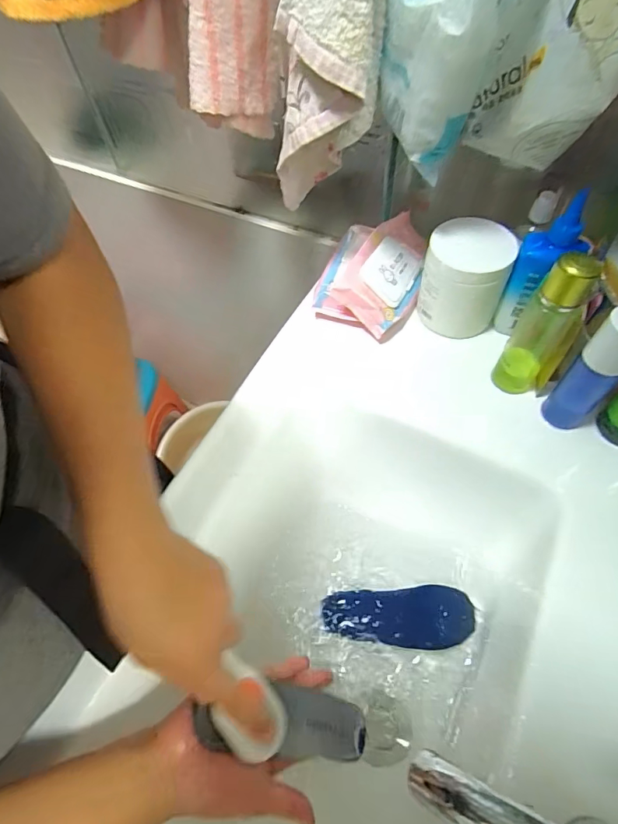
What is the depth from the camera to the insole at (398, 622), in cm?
47.6
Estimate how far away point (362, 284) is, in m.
0.524
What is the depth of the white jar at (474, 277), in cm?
50.7
